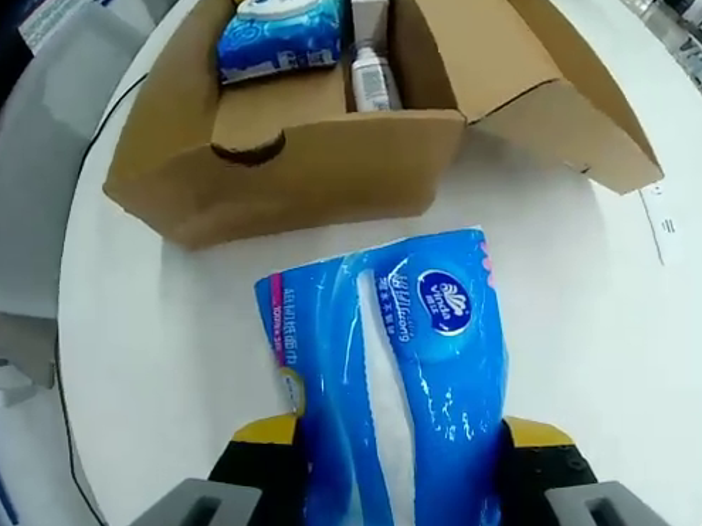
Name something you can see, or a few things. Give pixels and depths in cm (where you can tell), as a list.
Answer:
- box lid (555, 81): 5.6 cm
- chair (16, 223)
- small white label (664, 223)
- soft blue tissue pack (392, 379): 8.1 cm
- wet wipes pack (282, 17)

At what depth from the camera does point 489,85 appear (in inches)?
3.99

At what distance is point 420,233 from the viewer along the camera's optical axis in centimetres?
17.2

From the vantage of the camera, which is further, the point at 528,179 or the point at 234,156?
the point at 528,179

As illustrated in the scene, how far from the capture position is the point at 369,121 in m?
0.09

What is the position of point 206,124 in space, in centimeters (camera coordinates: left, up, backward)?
(11.1, 10.4, -18.9)

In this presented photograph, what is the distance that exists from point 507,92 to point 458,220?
8.5 centimetres

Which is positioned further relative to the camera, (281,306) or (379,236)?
(379,236)

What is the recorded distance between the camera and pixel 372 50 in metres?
0.18

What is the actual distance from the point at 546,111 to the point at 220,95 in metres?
0.24

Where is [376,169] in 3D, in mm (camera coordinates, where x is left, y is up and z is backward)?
(-10, 38, -116)

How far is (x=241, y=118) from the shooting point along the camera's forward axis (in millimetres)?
200

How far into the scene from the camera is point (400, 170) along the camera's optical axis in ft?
0.39

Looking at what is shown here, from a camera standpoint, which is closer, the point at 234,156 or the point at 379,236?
the point at 234,156

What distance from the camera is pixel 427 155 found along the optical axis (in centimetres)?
10.7

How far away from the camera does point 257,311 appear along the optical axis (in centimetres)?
16.7

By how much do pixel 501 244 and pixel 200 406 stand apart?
0.21m

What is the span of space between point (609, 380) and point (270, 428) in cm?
21.5
